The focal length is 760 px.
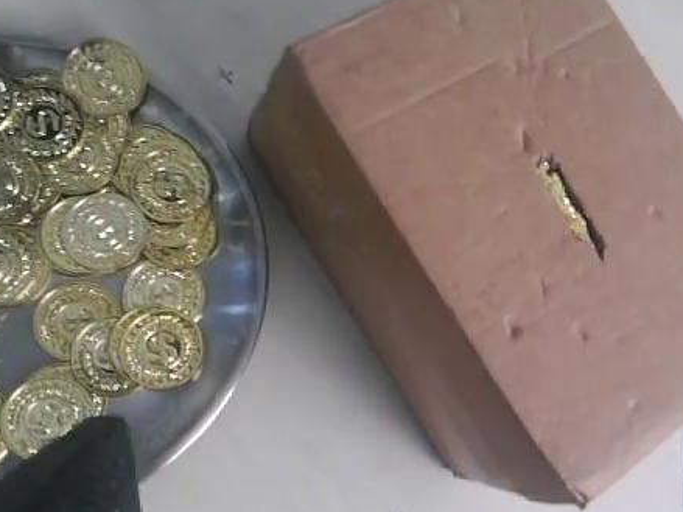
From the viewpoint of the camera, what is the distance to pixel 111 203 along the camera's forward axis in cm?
34.4

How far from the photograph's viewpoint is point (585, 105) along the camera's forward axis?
0.298 m

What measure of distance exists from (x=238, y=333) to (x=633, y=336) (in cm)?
16.6

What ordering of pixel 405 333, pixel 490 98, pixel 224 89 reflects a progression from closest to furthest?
pixel 490 98, pixel 405 333, pixel 224 89

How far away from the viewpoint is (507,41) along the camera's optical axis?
296mm

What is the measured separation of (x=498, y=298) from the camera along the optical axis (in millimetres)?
270

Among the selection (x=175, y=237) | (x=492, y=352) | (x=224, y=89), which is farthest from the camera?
(x=224, y=89)

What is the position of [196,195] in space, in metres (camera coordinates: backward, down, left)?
(-0.352, -0.027, 0.065)

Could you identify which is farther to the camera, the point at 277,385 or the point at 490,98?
the point at 277,385

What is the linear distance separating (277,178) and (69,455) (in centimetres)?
25.8

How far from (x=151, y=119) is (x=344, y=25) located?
0.117 meters

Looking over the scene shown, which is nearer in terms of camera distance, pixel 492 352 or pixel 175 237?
pixel 492 352

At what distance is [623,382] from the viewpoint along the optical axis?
0.894ft

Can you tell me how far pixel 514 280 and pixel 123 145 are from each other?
0.606ft

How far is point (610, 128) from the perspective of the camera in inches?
11.72

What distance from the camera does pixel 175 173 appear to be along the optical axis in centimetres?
35.2

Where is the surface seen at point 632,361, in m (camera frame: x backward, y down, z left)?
(-0.275, 0.039, -0.106)

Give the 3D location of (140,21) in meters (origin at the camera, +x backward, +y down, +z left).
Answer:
(-0.375, -0.112, 0.095)

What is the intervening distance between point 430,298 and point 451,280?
0.013 metres

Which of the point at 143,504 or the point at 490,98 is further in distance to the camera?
the point at 143,504

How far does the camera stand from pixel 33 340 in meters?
0.332

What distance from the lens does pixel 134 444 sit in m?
0.328

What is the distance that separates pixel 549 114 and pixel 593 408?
112 millimetres
